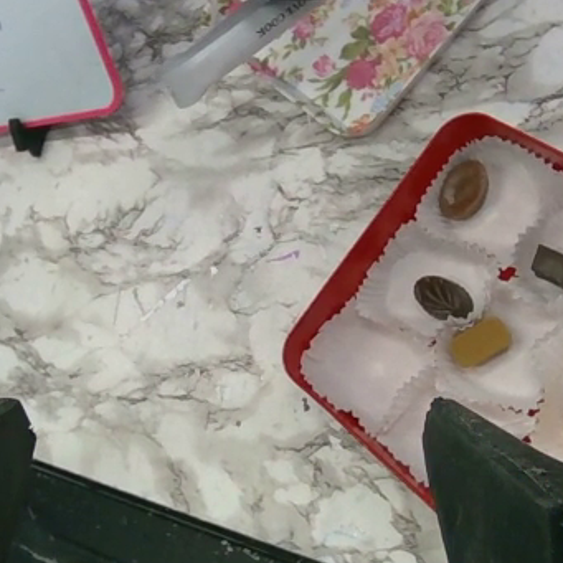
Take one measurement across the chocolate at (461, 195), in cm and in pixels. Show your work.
Real size: about 3.6 cm
Edges: (450, 218), (479, 162)
Size in the image = sqrt((479 - 450)^2 + (218 - 162)^2) = 63 px
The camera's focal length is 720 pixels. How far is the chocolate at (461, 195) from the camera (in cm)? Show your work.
Distance from the camera = focal length * real size / size in the image = 720 * 3.6 / 63 = 41.1 cm
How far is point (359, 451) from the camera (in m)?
0.444
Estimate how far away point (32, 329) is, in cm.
63.8
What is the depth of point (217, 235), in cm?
54.8
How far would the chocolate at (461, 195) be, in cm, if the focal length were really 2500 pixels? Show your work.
Distance from the camera = focal length * real size / size in the image = 2500 * 3.6 / 63 = 142.9 cm
